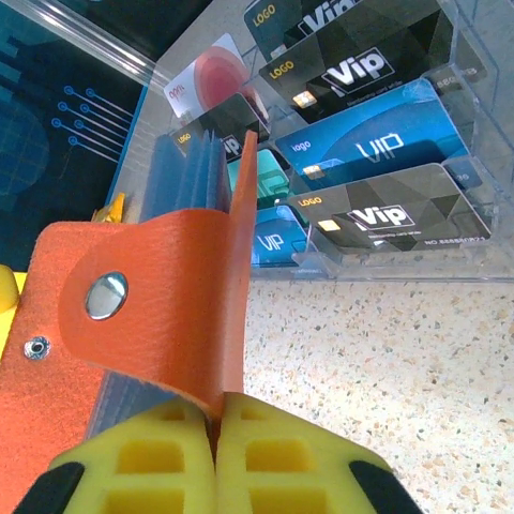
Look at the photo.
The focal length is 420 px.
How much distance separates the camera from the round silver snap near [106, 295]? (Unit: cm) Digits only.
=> 8.2
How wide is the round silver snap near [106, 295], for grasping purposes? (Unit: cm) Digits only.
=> 1.0
